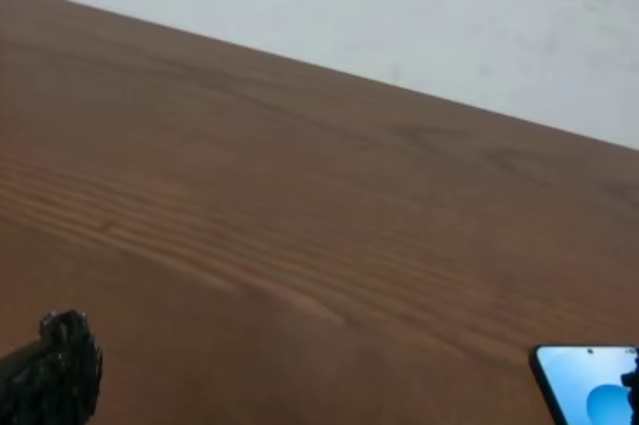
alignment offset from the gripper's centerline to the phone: 12.0 cm right, then 16.8 cm down
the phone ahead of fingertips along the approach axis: 16.2 cm
